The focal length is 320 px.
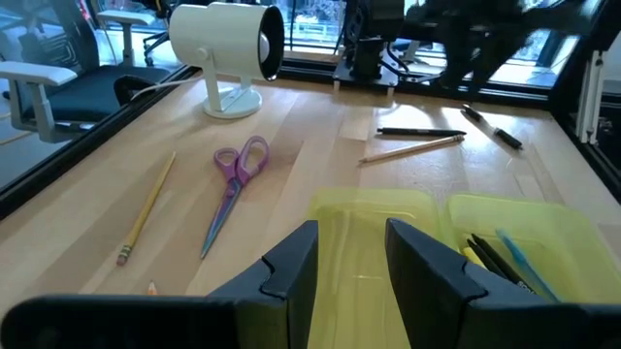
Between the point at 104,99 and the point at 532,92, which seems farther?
the point at 104,99

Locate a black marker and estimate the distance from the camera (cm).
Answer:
(497, 132), 52.6 cm

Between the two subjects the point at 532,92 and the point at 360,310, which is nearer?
the point at 360,310

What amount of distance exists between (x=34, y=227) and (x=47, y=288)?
9.4 cm

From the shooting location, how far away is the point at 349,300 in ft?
0.95

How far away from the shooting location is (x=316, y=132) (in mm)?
515

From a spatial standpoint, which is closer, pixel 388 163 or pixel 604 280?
pixel 604 280

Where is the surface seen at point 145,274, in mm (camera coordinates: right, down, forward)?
(-163, 93, 301)

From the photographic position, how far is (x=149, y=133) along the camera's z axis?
0.49 meters

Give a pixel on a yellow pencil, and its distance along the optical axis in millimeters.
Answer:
[147, 208], 364 millimeters

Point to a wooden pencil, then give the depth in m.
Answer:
(412, 148), 0.482 m

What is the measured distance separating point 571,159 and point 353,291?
42.7cm

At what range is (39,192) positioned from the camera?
0.38 metres

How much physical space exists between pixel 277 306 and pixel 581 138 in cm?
65.5

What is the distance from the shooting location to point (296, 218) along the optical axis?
367mm

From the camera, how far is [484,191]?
415 mm

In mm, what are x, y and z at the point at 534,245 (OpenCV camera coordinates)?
(242, 74, 341)

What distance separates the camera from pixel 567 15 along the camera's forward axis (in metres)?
0.28

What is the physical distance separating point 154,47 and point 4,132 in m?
1.35

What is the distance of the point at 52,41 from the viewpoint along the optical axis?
1463mm
